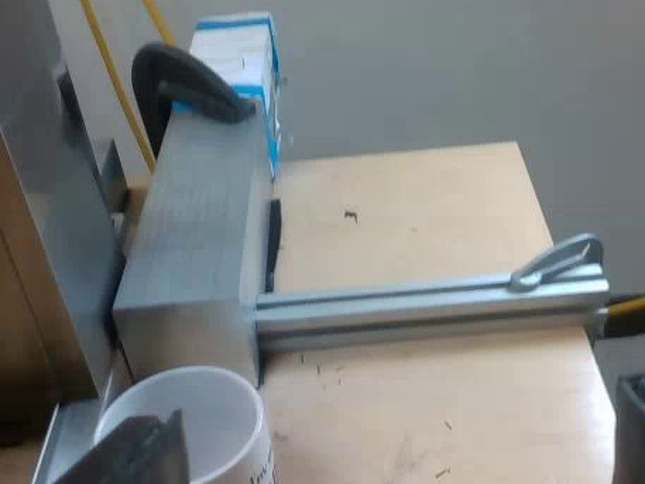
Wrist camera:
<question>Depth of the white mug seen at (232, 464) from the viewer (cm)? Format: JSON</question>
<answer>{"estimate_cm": 39.6}</answer>
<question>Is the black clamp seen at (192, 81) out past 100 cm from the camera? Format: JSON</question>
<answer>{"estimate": false}</answer>
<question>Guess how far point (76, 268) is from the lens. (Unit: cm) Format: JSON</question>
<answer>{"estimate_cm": 49.4}</answer>
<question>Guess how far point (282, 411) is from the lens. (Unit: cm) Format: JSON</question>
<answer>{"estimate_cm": 54.9}</answer>
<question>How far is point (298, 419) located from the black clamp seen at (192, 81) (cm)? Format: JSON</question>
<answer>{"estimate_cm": 32.7}</answer>
